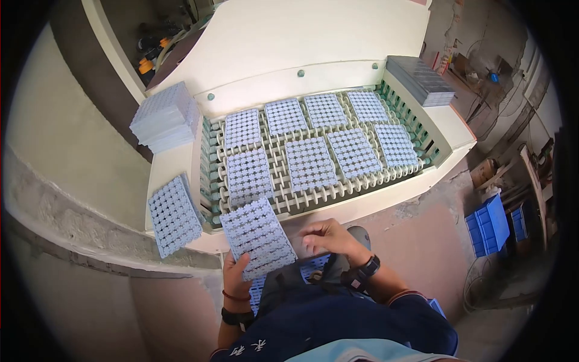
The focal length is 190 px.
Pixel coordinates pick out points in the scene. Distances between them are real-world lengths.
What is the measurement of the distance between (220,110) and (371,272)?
0.64 metres

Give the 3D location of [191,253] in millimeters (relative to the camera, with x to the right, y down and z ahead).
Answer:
(-543, 456, 909)

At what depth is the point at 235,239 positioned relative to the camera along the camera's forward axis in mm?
376

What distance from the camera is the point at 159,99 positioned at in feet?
1.22

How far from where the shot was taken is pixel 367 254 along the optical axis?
1.110 ft

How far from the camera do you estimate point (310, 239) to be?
1.125 ft

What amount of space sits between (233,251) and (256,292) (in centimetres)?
13.5

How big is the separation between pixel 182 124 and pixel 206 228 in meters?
0.27

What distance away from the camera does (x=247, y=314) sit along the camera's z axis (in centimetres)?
31.6

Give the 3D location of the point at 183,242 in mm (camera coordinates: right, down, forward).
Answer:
(-205, 137, 317)

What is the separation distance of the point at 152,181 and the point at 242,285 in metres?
0.35

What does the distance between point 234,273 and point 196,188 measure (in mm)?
224

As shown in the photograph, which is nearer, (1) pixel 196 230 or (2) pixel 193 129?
(1) pixel 196 230

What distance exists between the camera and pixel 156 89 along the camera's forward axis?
0.44 metres

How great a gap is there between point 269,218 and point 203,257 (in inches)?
37.43

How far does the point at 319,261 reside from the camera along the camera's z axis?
46.15 inches

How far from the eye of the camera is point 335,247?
338 mm

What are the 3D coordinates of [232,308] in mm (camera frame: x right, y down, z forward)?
(-115, 296, 323)

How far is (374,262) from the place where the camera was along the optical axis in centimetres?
33.3
